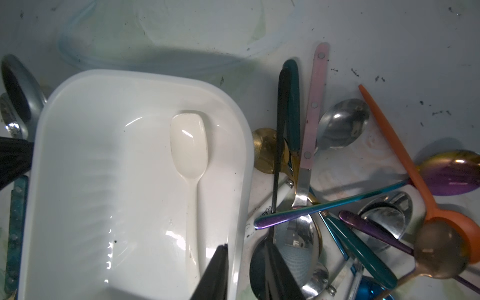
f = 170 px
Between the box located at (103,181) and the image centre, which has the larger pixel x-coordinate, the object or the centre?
the centre
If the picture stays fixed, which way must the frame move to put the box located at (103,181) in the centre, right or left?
left
